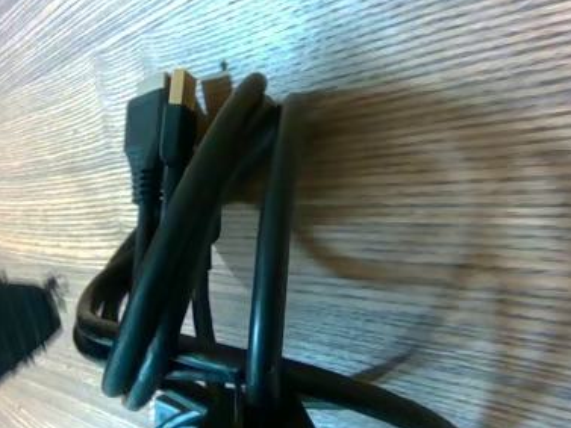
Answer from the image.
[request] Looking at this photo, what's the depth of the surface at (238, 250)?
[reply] around 17.7cm
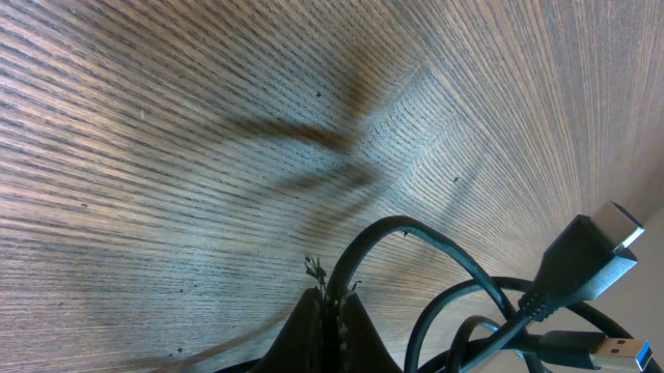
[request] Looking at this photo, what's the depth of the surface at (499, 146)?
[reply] around 18.1cm
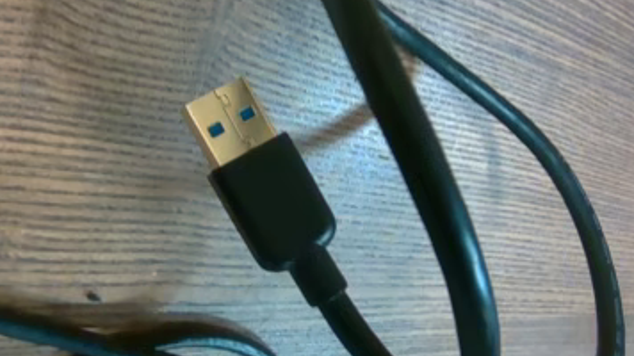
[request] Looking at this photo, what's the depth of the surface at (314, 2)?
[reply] around 14.4cm
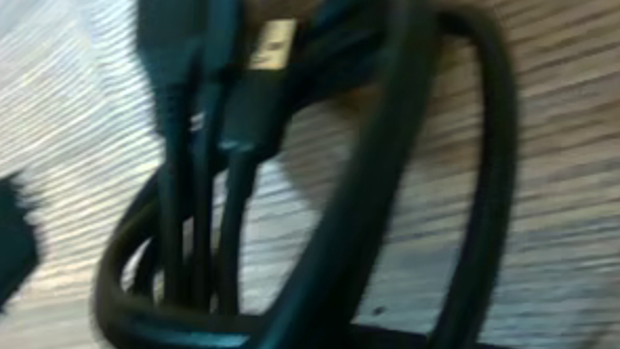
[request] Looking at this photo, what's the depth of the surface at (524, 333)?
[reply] around 14.2cm
